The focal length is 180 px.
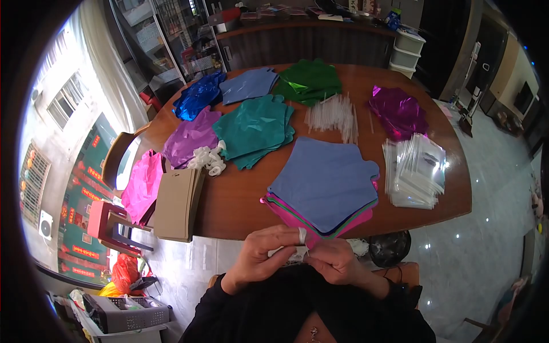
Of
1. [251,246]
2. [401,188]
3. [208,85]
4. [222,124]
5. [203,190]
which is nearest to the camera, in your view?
[251,246]

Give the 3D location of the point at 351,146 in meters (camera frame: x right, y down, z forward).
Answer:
(0.171, -0.073, 0.442)

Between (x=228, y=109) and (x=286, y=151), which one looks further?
(x=228, y=109)

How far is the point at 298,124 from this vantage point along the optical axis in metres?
0.494

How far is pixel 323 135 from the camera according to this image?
470 mm

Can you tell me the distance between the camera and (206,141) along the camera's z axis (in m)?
0.488

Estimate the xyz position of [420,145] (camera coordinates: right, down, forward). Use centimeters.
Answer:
(41.4, -9.1, 42.8)

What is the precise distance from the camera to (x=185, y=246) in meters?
1.104

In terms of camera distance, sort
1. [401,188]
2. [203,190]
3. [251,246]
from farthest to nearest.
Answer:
[203,190]
[401,188]
[251,246]

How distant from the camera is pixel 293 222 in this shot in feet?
1.184

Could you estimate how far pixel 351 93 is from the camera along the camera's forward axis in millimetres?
552

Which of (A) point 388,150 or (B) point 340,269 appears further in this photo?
(A) point 388,150

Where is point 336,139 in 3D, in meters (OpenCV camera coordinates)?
(0.132, -0.094, 0.460)

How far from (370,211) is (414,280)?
555 millimetres

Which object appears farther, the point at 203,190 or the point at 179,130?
the point at 179,130

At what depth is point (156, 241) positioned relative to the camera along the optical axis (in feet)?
3.748

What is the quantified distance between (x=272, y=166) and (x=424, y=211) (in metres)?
0.421

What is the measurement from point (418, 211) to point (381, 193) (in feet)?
0.399

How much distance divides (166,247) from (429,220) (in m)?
1.651

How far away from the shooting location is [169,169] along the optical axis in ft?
1.564

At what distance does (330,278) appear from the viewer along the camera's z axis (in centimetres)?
23.6

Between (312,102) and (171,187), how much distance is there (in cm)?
48.7

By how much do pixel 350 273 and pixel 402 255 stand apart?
0.796 meters
